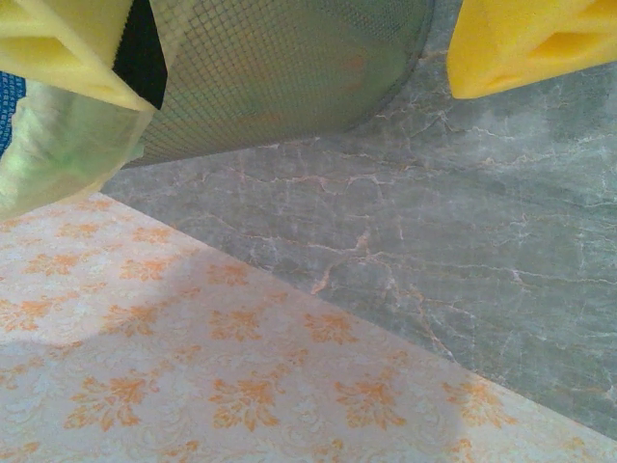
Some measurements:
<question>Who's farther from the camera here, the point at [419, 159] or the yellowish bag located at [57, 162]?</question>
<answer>It would be the point at [419, 159].</answer>
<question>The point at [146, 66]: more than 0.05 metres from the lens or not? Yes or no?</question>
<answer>Yes.</answer>
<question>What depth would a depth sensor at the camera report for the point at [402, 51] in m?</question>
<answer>Maybe 0.280 metres.</answer>
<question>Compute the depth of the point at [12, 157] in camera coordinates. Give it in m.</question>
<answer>Approximately 0.114 metres.</answer>
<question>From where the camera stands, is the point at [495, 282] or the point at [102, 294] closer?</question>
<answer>The nearer one is the point at [495, 282].</answer>
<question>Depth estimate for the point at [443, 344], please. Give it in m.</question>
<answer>The point at [443, 344] sits about 0.353 metres away.</answer>
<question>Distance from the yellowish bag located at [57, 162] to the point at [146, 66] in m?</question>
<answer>Somewhere around 0.060 metres.</answer>
